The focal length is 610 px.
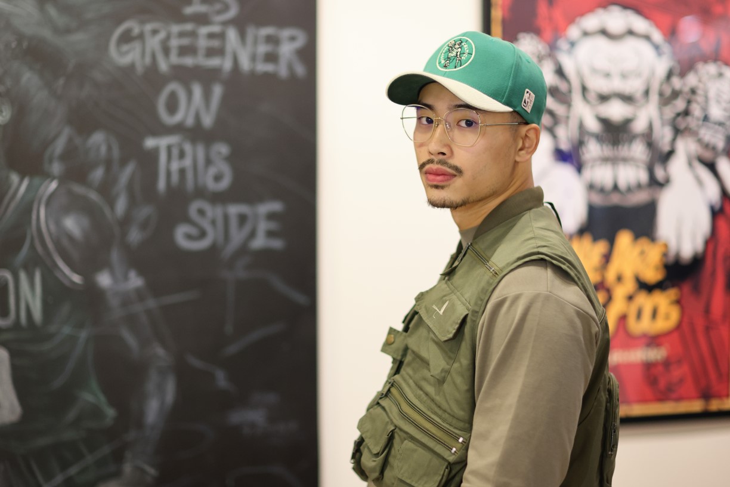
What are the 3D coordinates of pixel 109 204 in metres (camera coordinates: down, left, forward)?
(-0.11, 0.70, 1.67)

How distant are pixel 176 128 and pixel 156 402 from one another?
2.49 feet

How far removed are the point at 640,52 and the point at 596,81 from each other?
178mm

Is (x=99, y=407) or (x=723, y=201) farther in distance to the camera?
(x=723, y=201)

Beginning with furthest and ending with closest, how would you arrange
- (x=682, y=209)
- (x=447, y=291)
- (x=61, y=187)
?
(x=682, y=209) → (x=61, y=187) → (x=447, y=291)

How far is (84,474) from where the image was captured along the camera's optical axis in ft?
5.43

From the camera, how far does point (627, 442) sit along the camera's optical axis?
1996 mm

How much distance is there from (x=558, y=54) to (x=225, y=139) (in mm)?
1050

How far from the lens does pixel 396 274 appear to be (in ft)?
6.03

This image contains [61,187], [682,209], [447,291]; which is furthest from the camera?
[682,209]

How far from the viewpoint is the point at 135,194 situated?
1678 mm

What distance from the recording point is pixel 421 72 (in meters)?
1.04

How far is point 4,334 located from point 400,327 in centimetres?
108

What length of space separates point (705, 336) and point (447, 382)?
1456 millimetres

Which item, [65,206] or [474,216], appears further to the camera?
[65,206]

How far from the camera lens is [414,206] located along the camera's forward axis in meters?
1.84

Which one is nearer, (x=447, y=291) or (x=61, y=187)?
(x=447, y=291)

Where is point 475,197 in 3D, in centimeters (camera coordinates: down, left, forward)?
(-8, -19, 104)

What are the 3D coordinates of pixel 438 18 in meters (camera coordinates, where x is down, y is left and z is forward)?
(-0.68, -0.22, 1.84)

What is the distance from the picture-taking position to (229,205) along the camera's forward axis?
5.63 feet

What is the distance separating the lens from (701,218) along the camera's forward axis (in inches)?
78.2

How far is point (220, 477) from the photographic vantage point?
171cm

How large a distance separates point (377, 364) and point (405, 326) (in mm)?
736
